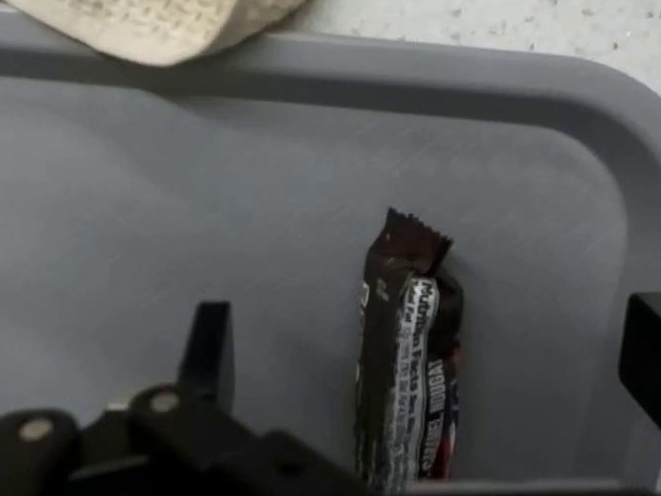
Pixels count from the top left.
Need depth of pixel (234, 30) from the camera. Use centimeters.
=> 17.4cm, roughly.
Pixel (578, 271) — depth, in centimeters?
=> About 23.3cm.
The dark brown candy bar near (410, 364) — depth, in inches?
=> It's about 8.1in away.
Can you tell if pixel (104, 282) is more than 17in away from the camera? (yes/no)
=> No
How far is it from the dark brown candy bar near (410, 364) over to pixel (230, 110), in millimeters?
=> It comes to 90mm.
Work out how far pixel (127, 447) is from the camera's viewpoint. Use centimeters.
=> That's 11.1cm.
